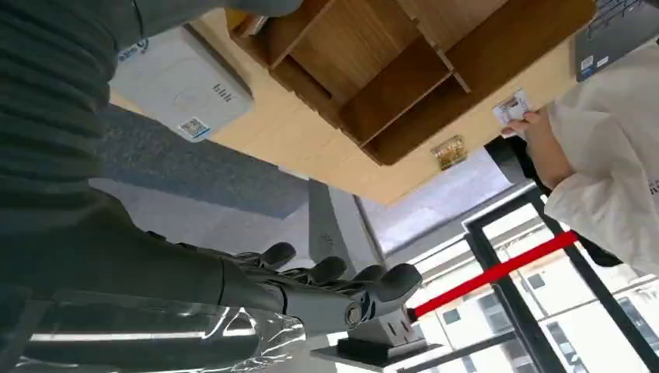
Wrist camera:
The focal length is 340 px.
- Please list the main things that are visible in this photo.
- Compartmented wooden container, white device, black robotic hand, person's hand, small packets, table, red bar, windows
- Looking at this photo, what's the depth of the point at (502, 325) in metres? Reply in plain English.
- The range from the camera to the point at (502, 325) is 3.39 m.
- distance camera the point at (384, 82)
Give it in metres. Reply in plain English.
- The point at (384, 82) appears at a camera distance of 0.30 m.
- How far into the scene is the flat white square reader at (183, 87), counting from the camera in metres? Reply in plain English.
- In this image, the depth of the flat white square reader at (183, 87) is roughly 0.30 m.
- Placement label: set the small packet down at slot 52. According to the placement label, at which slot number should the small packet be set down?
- The small packet should be set down at slot 52.
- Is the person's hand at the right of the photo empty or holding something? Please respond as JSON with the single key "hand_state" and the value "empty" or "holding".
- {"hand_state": "holding"}
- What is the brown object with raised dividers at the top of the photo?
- It is a wooden tray divided into compartments.
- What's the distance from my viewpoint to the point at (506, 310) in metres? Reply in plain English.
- In this image, the depth of the point at (506, 310) is roughly 3.19 m.
